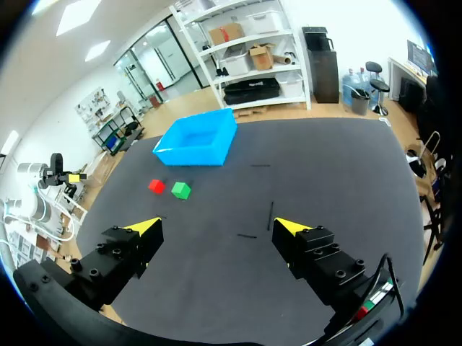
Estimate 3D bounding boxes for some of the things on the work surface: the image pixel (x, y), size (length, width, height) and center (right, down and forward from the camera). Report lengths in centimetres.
- green cube: [180, 190]; [3.6, 3.5, 2.9]; [-11.8, 4.7, 36.0] cm

